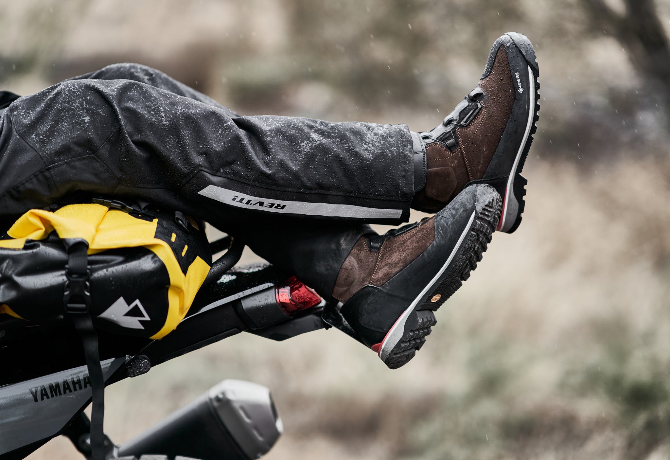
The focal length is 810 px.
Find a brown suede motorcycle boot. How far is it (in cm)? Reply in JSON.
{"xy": [486, 134], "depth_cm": 125.7}
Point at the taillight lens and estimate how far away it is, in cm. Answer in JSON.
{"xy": [295, 296], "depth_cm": 128.9}
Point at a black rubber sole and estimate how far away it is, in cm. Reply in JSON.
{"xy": [526, 149], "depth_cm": 127.1}
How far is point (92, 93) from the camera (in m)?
1.150
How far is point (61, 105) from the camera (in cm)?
114.4
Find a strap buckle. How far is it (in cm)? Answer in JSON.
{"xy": [77, 292], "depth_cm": 108.2}
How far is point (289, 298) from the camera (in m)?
1.284
